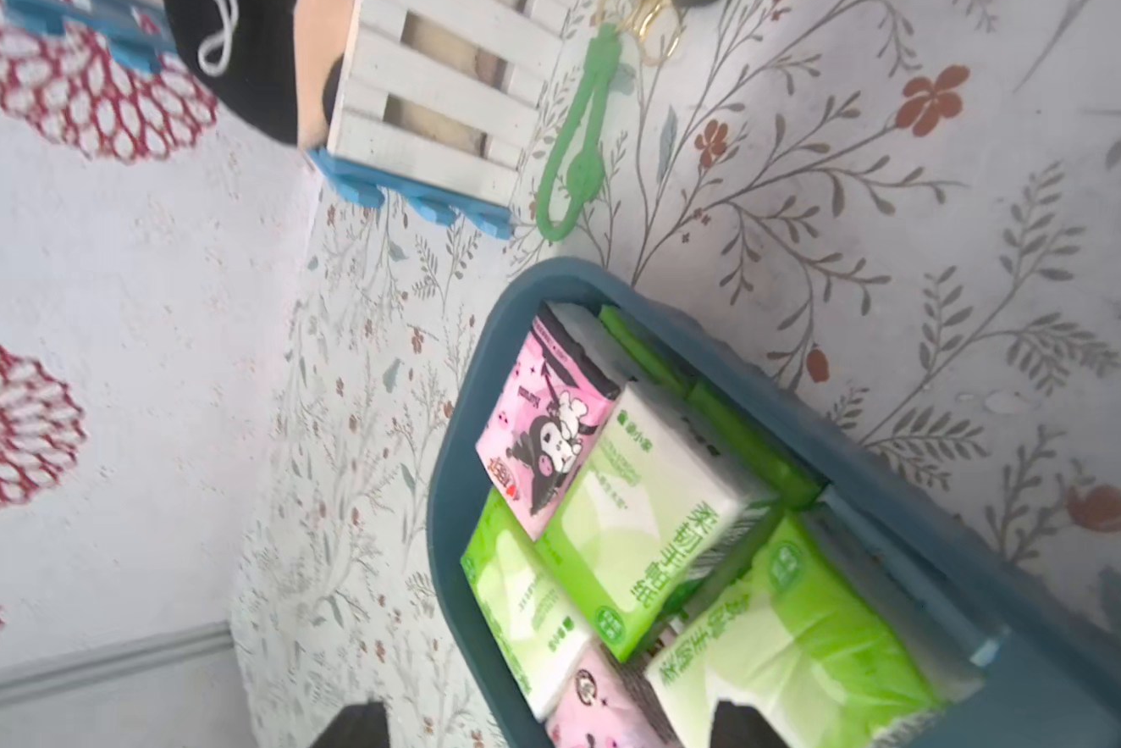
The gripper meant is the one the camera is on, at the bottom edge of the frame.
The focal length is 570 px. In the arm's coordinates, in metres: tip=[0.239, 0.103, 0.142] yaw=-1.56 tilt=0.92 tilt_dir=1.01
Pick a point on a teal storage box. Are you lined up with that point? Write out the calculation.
Teal storage box: pixel (1062, 711)
Spot straight below the gripper: (763, 629)
Gap right in the image ≈ 0.052 m
Gap up in the image ≈ -0.021 m
Image right, in the arm's axes = (cos(yaw), sin(yaw)) = (cos(-1.56), sin(-1.56)) = (0.011, -1.000)
Image up, in the arm's axes = (-sin(yaw), cos(yaw)) = (1.000, 0.011)
Move = gap right * image right + gap up * image up = 0.052 * (0.011, -1.000) + (-0.021) * (1.000, 0.011) = (-0.020, -0.052) m
Goal = tip + move = (0.239, 0.103) + (-0.020, -0.052) = (0.219, 0.051) m
Distance to move = sqrt((-0.020)^2 + (-0.052)^2) = 0.056 m
Lined up (within 0.02 m)? 0.056 >= 0.02, so no
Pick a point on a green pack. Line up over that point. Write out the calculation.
Green pack: pixel (648, 518)
Spot straight below the gripper: (763, 629)
Gap right in the image ≈ -0.040 m
Gap up in the image ≈ 0.020 m
Image right, in the arm's axes = (cos(yaw), sin(yaw)) = (cos(-1.56), sin(-1.56)) = (0.011, -1.000)
Image up, in the arm's axes = (-sin(yaw), cos(yaw)) = (1.000, 0.011)
Move = gap right * image right + gap up * image up = -0.040 * (0.011, -1.000) + 0.020 * (1.000, 0.011) = (0.020, 0.040) m
Goal = tip + move = (0.239, 0.103) + (0.020, 0.040) = (0.259, 0.143) m
Distance to move = sqrt(0.020^2 + 0.040^2) = 0.045 m
Lined up already (within 0.02 m)? 0.045 >= 0.02, so no
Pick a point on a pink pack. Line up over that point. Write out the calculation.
Pink pack: pixel (547, 426)
Spot straight below the gripper: (763, 629)
Gap right in the image ≈ -0.086 m
Gap up in the image ≈ 0.046 m
Image right, in the arm's axes = (cos(yaw), sin(yaw)) = (cos(-1.56), sin(-1.56)) = (0.011, -1.000)
Image up, in the arm's axes = (-sin(yaw), cos(yaw)) = (1.000, 0.011)
Move = gap right * image right + gap up * image up = -0.086 * (0.011, -1.000) + 0.046 * (1.000, 0.011) = (0.045, 0.087) m
Goal = tip + move = (0.239, 0.103) + (0.045, 0.087) = (0.284, 0.190) m
Distance to move = sqrt(0.045^2 + 0.087^2) = 0.098 m
Lined up already (within 0.02 m)? 0.098 >= 0.02, so no
